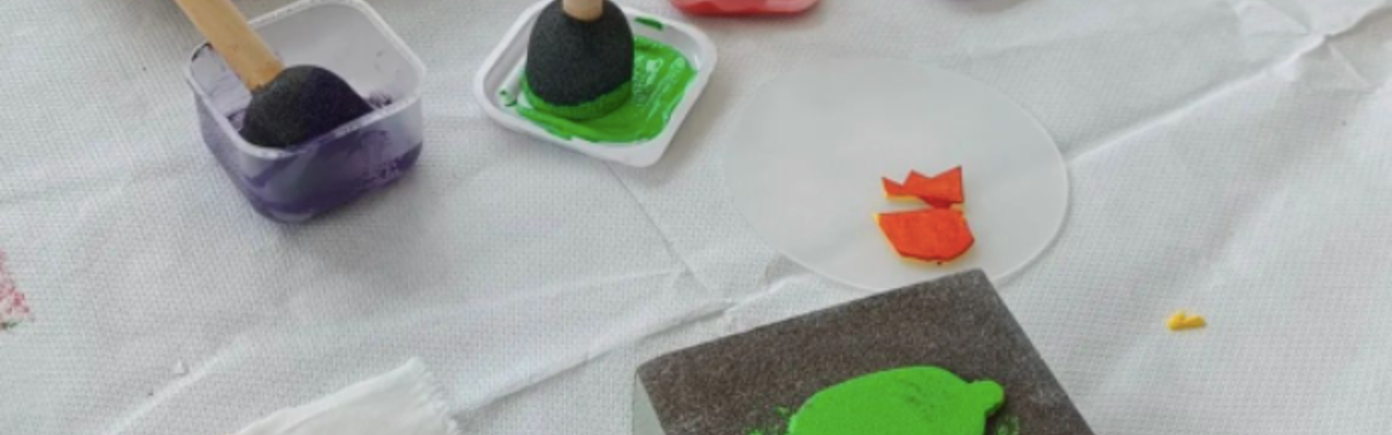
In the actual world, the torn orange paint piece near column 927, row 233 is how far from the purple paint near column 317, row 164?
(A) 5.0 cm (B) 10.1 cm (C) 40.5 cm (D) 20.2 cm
(D) 20.2 cm
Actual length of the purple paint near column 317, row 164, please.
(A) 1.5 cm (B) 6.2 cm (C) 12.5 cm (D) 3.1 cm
(B) 6.2 cm
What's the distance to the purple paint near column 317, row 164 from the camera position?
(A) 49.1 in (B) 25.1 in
(B) 25.1 in
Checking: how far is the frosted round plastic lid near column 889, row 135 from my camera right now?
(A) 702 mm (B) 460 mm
(A) 702 mm
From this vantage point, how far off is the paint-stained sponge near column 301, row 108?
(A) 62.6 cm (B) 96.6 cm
(A) 62.6 cm
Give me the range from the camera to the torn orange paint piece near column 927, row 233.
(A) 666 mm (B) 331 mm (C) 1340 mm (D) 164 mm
(A) 666 mm
